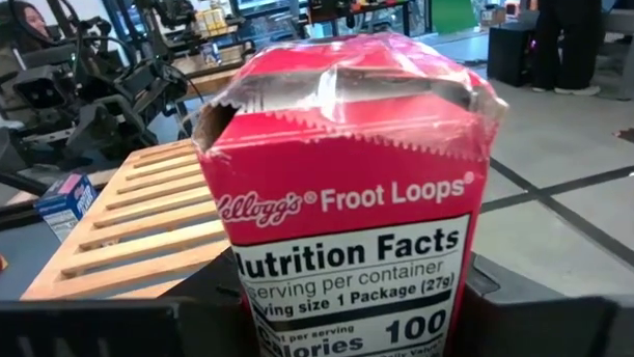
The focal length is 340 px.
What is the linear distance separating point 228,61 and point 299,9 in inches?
104.95

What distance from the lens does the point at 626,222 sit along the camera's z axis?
1.559m

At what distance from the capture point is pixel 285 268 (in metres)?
0.056

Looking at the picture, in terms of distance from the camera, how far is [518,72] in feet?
9.753

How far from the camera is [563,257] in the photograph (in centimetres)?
144.8

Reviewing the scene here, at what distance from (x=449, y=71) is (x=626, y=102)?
11.133ft

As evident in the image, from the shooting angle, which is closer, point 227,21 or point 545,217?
point 545,217

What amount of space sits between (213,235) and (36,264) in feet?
1.580

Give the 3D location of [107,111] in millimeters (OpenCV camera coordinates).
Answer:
(-285, -91, 451)

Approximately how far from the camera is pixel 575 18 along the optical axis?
2.408 m

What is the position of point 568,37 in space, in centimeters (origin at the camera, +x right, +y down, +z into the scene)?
(188.5, -105.5, 251.8)

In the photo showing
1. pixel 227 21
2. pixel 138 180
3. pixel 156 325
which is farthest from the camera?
pixel 227 21

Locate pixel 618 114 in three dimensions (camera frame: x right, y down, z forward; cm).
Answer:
(212.1, -44.8, 237.1)

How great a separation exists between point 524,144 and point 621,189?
2.014ft

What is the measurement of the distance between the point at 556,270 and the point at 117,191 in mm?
1639

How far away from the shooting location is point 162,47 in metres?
1.651

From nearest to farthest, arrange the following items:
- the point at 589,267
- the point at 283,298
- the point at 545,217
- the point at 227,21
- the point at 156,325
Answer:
the point at 156,325 < the point at 283,298 < the point at 589,267 < the point at 545,217 < the point at 227,21

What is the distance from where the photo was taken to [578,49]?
2518 millimetres

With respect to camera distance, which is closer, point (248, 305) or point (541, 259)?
point (248, 305)

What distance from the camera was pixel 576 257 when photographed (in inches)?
56.63

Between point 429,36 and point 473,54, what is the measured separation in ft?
4.274

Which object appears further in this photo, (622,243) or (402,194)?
(622,243)

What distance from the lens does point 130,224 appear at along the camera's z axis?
260mm
